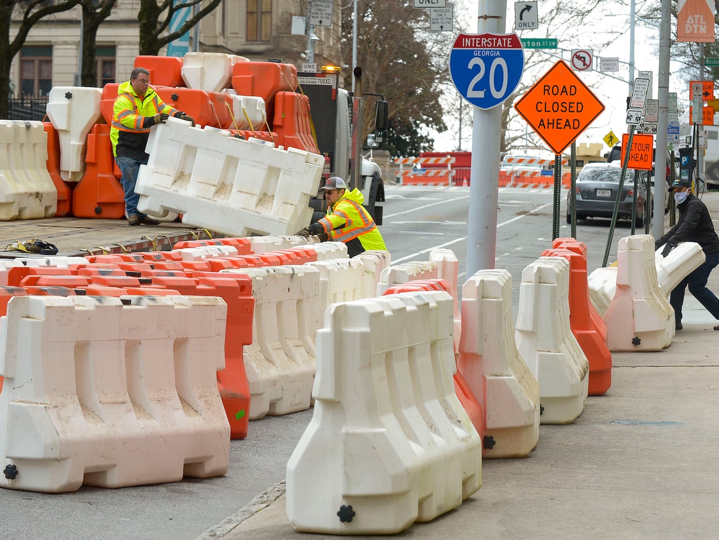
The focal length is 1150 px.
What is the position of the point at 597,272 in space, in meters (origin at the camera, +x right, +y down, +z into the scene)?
(2.82, 0.03, 13.58)

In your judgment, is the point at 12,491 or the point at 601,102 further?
the point at 601,102

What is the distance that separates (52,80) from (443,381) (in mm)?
58112

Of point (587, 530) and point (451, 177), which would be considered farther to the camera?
point (451, 177)

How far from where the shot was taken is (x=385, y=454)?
5.16m

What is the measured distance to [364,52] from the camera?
60093 millimetres

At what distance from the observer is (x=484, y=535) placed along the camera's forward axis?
5314 millimetres

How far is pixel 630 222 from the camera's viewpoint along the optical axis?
32.6 meters

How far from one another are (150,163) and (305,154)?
182 centimetres

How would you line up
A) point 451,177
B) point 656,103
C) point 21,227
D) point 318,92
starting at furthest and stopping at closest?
point 451,177, point 656,103, point 318,92, point 21,227

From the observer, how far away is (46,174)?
13.9m

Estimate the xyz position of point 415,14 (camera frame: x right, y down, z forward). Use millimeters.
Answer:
(2758, -12650, 56834)

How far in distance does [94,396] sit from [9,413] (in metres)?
0.44

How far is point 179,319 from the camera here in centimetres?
647

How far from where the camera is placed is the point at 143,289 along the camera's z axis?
6.68m

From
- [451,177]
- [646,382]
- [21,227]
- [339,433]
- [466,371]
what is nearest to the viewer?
[339,433]

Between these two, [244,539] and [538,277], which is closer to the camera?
[244,539]

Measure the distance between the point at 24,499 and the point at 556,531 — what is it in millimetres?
2676

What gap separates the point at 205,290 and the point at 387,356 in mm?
2122

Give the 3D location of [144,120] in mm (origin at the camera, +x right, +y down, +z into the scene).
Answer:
(-2487, -1730, 13243)

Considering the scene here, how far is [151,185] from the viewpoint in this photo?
43.2 ft

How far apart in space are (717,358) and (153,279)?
666 cm

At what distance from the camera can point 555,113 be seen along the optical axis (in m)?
14.1
